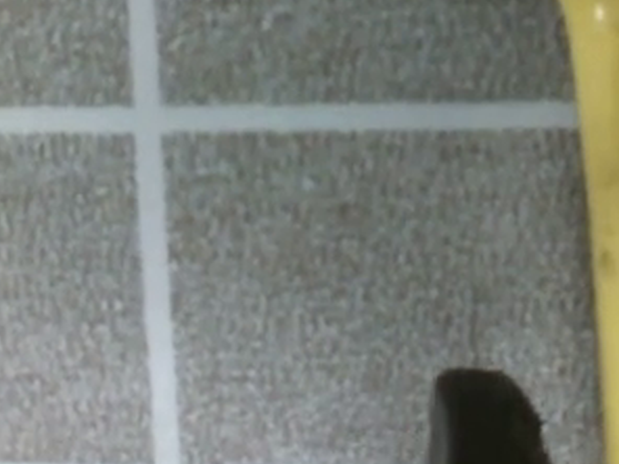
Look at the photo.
Q1. Say the depth of the spot at pixel x=431, y=243. Roughly is fine. Say it as you would aloud.
A1. five inches

Q2. Judge whether the spot at pixel x=266, y=184 lies more than 2.9 inches away from the camera.
A2. yes

Q3. How far away from the viewer does the spot at pixel x=235, y=203 sit? Roughly is fine. Say it as you would aloud.
A3. five inches

Q4. What's the z-distance of the spot at pixel x=157, y=207 from the camera? Roughly is fine. Say it as you would aloud.
A4. five inches

Q5. Camera-to-spot at pixel x=402, y=444 range? Roughly is fine. Say it as you would aloud.
A5. six inches

